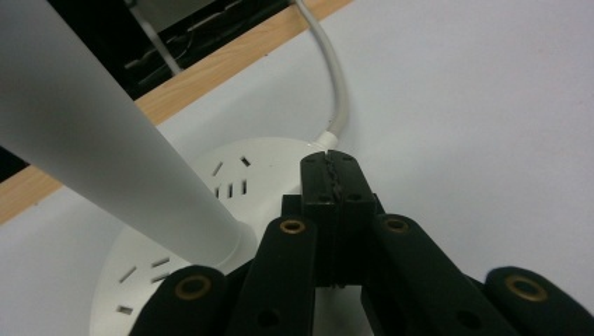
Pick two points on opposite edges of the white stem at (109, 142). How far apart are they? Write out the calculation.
Real size ≈ 2.1 cm
Edge pixels: (63, 184), (143, 113)
Size in pixels = sqrt((143 - 63)^2 + (184 - 113)^2) = 107 px
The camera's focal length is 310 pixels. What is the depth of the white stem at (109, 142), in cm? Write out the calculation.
Depth = focal length * real size / size in pixels = 310 * 2.1 / 107 = 6.1 cm
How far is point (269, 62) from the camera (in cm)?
24.1
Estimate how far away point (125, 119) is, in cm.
6.2
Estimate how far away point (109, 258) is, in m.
0.127
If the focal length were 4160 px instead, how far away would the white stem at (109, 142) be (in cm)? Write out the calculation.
Depth = focal length * real size / size in pixels = 4160 * 2.1 / 107 = 81.6 cm
